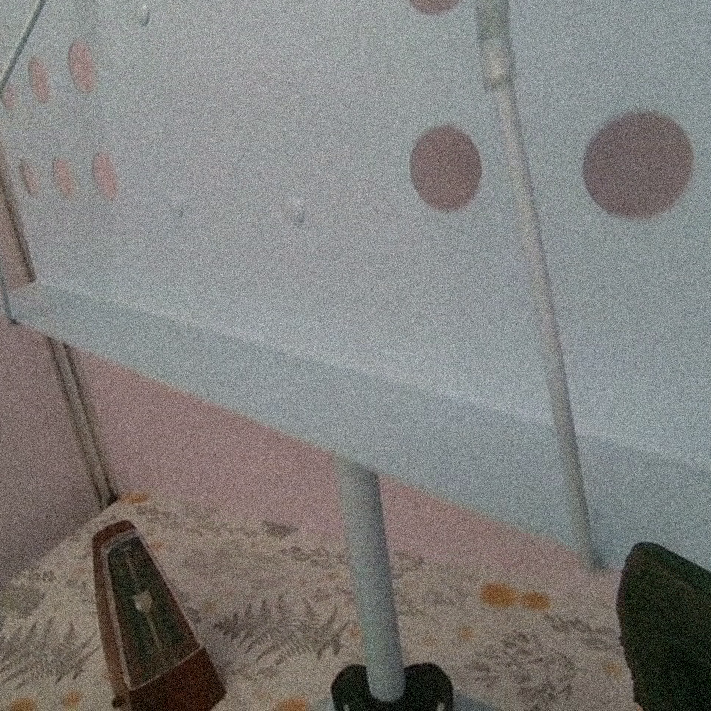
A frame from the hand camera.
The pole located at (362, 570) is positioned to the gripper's right.
